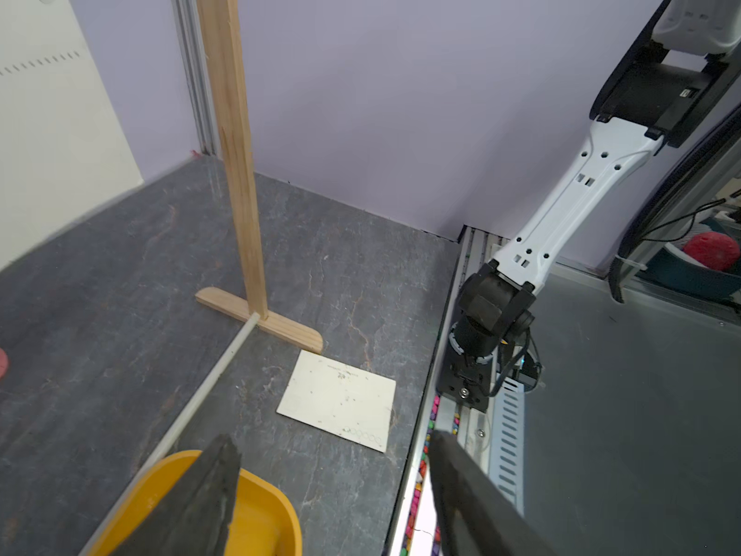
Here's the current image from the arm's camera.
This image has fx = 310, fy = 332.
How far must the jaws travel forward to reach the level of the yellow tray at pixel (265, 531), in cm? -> 11.1
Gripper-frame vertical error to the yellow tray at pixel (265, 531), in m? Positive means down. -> 0.275
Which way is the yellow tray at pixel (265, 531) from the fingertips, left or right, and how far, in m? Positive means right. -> -0.062
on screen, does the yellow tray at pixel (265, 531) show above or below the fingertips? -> below
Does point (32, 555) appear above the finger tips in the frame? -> no
